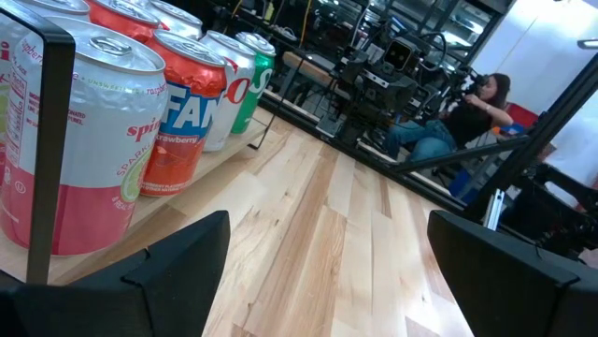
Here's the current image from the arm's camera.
Query: Is pixel (63,314) or pixel (211,115) the nearer one?
Result: pixel (63,314)
Query: Between pixel (63,314) and pixel (193,95), how far is it? [m] Digits only.
Result: 0.207
Query: Let me know the depth of pixel (86,65). [m] Digits only.
Result: 0.139
Query: Between pixel (293,269) and pixel (193,95), which is nearer the lens?
Result: pixel (193,95)
Query: Pixel (7,269) closer than pixel (49,28)?
Result: No.
Query: Roughly how far is pixel (7,269) from pixel (293,269) in the actual scene? [m] Digits only.
Result: 0.253
